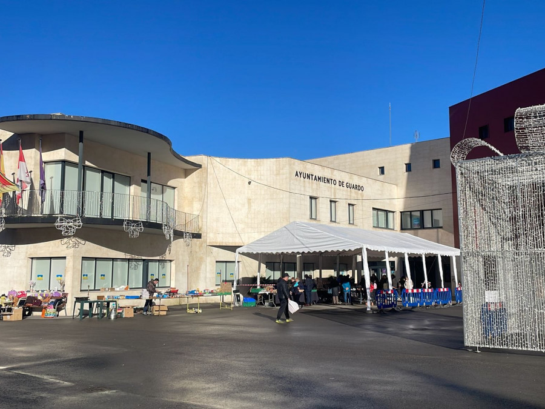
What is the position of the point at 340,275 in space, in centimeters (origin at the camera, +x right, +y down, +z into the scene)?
(381, 400, 3217)

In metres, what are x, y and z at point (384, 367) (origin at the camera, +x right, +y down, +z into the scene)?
(1.83, 2.65, 9.26)

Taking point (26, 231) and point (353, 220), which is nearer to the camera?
point (26, 231)

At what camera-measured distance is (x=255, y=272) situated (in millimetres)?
31079

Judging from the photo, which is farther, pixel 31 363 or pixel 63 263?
pixel 63 263

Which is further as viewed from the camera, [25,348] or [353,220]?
[353,220]

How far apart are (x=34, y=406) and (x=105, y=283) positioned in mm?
17593

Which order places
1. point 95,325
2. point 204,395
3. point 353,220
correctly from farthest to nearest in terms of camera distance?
point 353,220 > point 95,325 > point 204,395

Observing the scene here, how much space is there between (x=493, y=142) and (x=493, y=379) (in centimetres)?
2676

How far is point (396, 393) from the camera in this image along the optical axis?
7.28 m

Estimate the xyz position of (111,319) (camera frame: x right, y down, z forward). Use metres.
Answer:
(-5.64, 4.02, 20.13)

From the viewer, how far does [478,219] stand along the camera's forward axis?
11.2 m

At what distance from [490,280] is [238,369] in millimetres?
5276

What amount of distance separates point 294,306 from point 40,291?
10.7 m

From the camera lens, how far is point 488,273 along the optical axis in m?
11.1

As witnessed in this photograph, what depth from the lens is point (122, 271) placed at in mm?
24850

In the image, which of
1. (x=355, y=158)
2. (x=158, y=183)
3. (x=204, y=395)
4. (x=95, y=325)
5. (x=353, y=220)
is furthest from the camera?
(x=355, y=158)

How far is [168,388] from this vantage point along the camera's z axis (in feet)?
25.5

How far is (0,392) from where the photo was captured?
7.49m

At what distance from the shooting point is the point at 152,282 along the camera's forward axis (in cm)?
2210

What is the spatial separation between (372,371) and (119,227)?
1649 cm

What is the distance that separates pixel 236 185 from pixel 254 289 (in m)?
6.94

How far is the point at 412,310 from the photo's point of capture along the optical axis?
23308 mm
